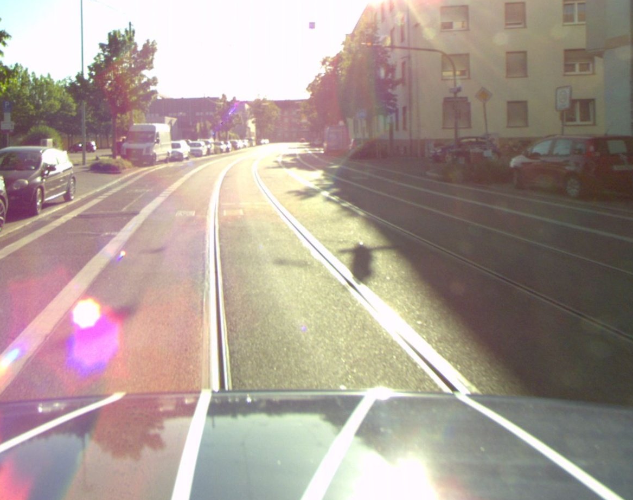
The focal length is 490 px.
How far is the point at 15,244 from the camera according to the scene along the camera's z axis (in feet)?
25.1

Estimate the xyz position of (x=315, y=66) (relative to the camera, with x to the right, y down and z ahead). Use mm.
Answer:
(-225, -18666, 49423)

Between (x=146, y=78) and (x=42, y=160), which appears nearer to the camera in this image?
(x=42, y=160)

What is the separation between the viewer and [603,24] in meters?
16.3

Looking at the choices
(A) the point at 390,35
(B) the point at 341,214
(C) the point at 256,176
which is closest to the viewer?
(B) the point at 341,214

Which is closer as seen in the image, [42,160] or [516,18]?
[42,160]

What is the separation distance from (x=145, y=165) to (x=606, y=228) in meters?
24.0

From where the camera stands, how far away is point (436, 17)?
106 feet

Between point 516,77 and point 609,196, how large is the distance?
21.9m

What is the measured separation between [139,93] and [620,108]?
18.8 meters

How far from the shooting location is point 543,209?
40.4 feet

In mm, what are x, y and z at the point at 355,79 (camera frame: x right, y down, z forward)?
(2420, -11346, 32849)

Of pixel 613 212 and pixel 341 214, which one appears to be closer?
pixel 341 214

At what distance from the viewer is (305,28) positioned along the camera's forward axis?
17.5m

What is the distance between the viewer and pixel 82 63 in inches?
960

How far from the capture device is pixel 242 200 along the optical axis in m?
12.9

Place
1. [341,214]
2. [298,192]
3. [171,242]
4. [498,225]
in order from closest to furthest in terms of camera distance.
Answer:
[171,242]
[498,225]
[341,214]
[298,192]

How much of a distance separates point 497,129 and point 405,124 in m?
5.82

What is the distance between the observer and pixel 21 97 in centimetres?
4596

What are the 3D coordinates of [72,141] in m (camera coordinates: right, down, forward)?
(-36.36, -15.37, 66.30)

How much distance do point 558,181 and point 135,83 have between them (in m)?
16.8

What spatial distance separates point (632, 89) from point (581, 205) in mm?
5483

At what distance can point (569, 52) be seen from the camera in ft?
110
